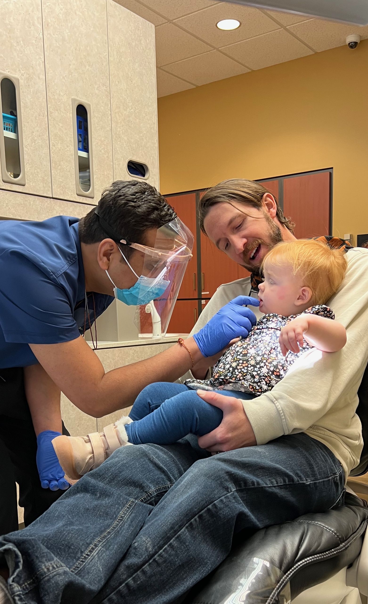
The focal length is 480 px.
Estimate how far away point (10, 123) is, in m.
2.273
